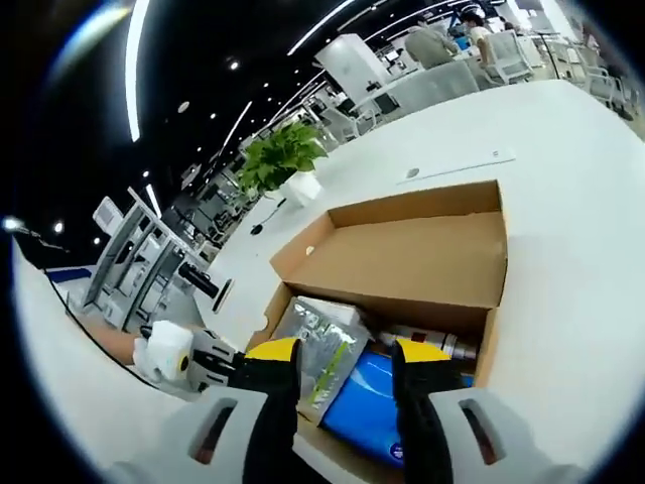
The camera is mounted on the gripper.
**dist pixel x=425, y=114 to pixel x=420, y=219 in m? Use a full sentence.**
Pixel x=425, y=114 and pixel x=420, y=219 sit about 0.792 m from each other.

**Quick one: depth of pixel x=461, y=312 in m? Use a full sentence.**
The camera is separated from pixel x=461, y=312 by 0.159 m.

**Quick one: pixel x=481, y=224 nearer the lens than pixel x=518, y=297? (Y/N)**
N

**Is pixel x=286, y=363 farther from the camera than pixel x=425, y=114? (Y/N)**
N

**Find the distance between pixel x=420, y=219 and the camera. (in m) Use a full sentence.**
From the viewpoint of this photo, pixel x=420, y=219 is 0.318 m away.

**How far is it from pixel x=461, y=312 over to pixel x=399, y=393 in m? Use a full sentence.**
Taking depth into account, pixel x=461, y=312 and pixel x=399, y=393 are 0.120 m apart.

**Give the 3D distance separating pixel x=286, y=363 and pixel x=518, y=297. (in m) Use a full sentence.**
The actual distance between pixel x=286, y=363 and pixel x=518, y=297 is close to 0.253 m.

